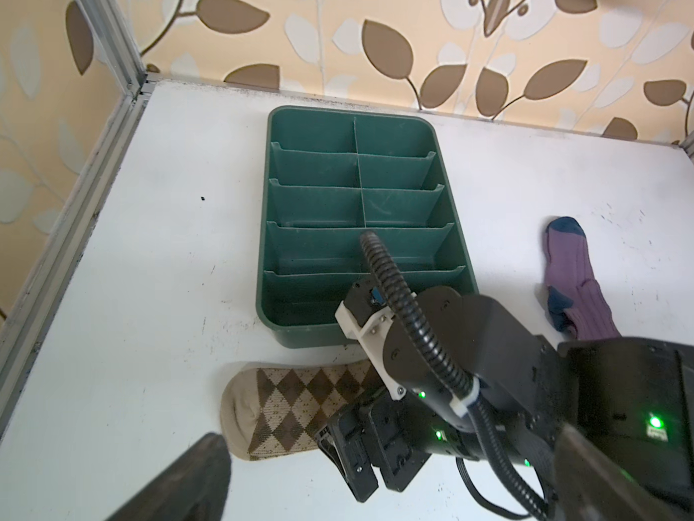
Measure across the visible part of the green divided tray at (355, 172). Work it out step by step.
Actual size ≈ 23.8 cm
Opposite edges: (262, 225), (462, 238)
Apparent size = √((462 − 262)² + (238 − 225)²) = 200 px
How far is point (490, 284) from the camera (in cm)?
48.6
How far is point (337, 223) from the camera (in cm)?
47.5
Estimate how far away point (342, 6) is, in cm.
52.4
